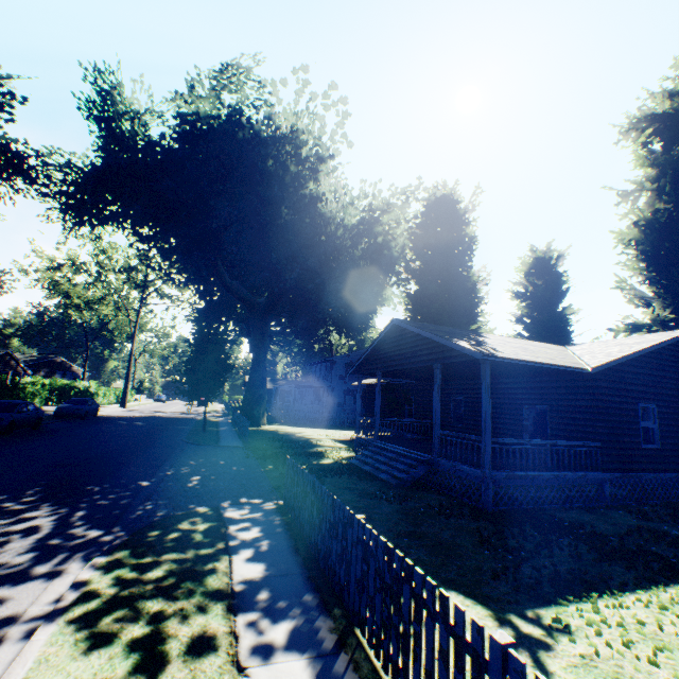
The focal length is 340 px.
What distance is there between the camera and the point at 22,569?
203 inches

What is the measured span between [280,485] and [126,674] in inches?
306

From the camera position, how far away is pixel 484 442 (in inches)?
401

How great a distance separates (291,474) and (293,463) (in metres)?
0.32

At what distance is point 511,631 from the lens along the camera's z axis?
450 cm

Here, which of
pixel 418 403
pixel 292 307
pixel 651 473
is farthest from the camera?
pixel 292 307

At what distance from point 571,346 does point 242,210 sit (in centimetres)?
2169

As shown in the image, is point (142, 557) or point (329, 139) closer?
point (142, 557)

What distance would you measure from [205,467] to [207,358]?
40.6 feet

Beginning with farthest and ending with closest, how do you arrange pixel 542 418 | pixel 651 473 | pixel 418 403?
1. pixel 542 418
2. pixel 418 403
3. pixel 651 473

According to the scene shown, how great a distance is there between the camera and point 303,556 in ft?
19.7

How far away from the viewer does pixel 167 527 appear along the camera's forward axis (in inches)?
268

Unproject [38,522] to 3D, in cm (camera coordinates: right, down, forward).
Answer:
(-606, 368, 684)

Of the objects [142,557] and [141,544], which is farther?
[141,544]

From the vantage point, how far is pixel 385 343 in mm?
17172

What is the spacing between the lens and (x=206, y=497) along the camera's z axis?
9.15m

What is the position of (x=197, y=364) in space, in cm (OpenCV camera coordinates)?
(-969, 171, 2322)

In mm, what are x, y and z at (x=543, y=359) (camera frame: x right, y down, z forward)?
(6843, 658, 11375)

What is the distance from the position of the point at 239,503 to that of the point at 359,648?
5.62m

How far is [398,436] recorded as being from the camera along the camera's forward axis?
20.2 metres

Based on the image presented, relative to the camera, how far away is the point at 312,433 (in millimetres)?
29047

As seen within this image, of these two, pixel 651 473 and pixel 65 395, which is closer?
pixel 651 473

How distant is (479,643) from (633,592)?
5.57 meters
